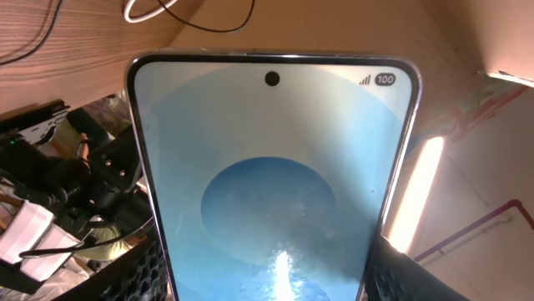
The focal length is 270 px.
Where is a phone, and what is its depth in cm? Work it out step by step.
Location: (271, 132)
Edges: (146, 177), (395, 179)
Size in pixels = √((395 - 146)² + (179 - 177)²) = 249 px
True size ≈ 6.6 cm
Depth = focal length · true size / size in pixels = 270 · 6.6 / 249 = 7.2 cm
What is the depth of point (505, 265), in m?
2.164
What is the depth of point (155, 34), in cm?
68.8
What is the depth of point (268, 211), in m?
0.076
